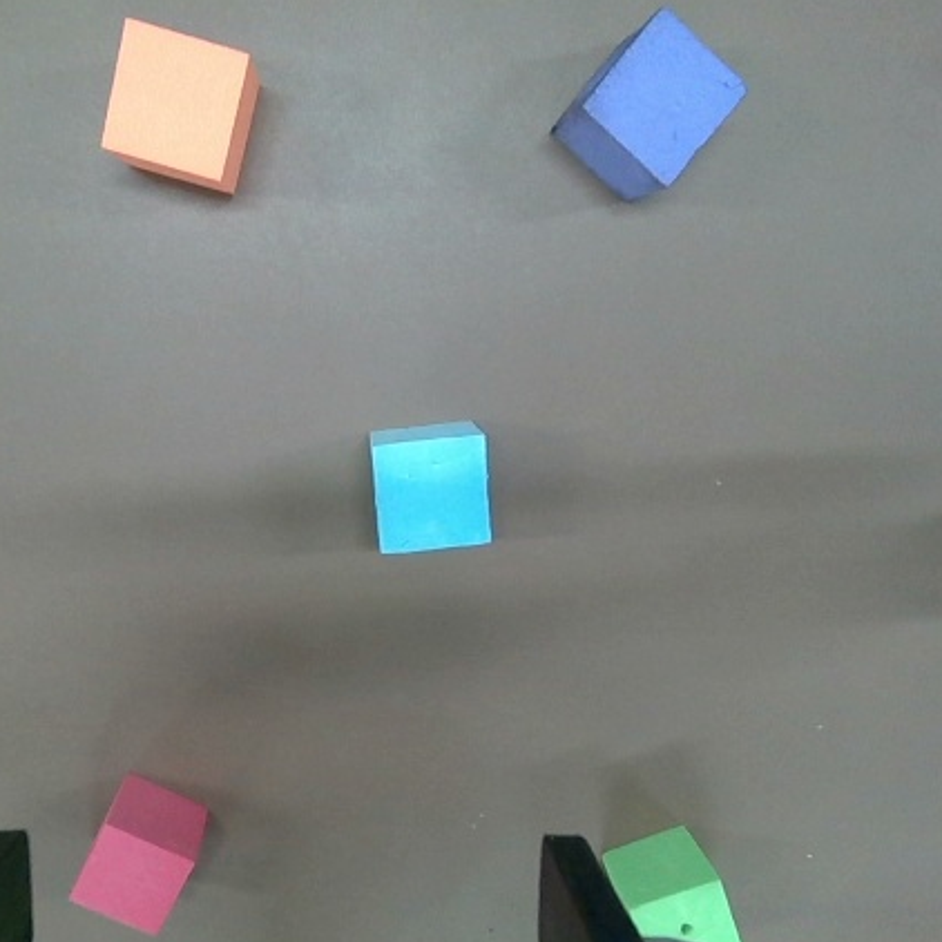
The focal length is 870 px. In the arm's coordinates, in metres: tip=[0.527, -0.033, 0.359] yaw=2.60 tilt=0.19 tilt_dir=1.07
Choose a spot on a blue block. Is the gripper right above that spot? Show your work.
Blue block: pixel (661, 94)
Where the gripper would land: (321, 465)
Offset right in the picture ≈ 0.170 m
Offset up in the picture ≈ 0.190 m
Picture right, in the arm's axes = (cos(yaw), sin(yaw)) = (cos(2.60), sin(2.60)) = (-0.857, 0.516)
Picture up, in the arm's axes = (-sin(yaw), cos(yaw)) = (-0.516, -0.857)
Move = offset right · picture right + offset up · picture up = 0.170 · (-0.857, 0.516) + 0.190 · (-0.516, -0.857) = (-0.244, -0.075) m
New position = tip + move = (0.527, -0.033) + (-0.244, -0.075) = (0.283, -0.108) m
Distance to move = √((-0.244)² + (-0.075)²) = 0.255 m
Lined up (within 0.02 m)? 0.255 ≥ 0.02, so no
